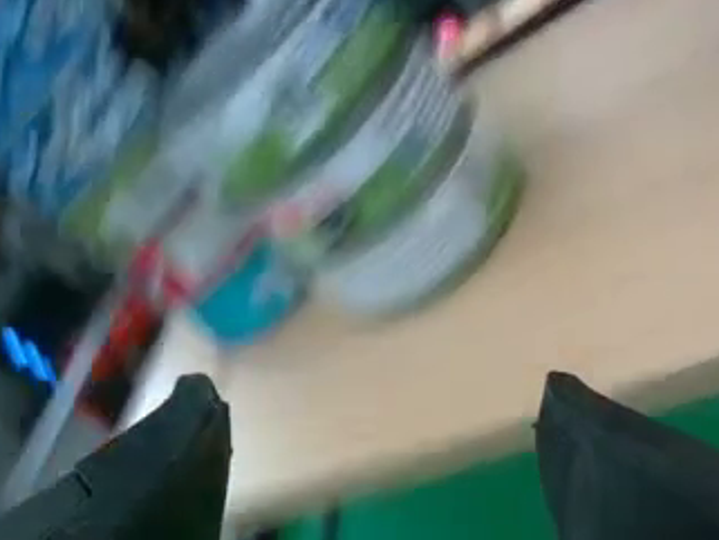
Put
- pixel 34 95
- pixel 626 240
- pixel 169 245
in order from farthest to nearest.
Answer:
1. pixel 169 245
2. pixel 34 95
3. pixel 626 240

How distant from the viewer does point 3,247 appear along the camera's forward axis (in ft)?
11.183

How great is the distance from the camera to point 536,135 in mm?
278

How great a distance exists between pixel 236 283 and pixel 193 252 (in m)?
0.023

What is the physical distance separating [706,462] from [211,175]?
0.575 ft

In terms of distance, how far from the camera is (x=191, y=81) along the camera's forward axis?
0.253m

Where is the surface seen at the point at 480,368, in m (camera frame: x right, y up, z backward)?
(0.035, -0.029, -0.212)

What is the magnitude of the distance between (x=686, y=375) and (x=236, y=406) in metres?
0.179

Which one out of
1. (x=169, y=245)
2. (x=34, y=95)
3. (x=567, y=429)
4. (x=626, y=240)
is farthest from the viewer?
(x=169, y=245)

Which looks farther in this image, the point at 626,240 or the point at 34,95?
the point at 34,95

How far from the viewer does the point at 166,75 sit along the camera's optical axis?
0.267 m

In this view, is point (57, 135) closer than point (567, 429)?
No

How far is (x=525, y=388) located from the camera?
19.5 cm

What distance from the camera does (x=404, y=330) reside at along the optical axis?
0.821 feet

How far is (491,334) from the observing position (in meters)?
0.218

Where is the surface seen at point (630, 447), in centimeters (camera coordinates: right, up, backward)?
(3.0, -2.0, -8.1)

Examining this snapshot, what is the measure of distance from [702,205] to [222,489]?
155 millimetres

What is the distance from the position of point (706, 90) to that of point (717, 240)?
66 millimetres

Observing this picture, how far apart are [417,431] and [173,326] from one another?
21.7 cm

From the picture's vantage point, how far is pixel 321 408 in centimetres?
25.3

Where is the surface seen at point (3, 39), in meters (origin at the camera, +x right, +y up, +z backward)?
(-0.119, 0.077, -0.235)

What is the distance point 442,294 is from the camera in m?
0.248

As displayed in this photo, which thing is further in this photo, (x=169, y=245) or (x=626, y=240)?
(x=169, y=245)
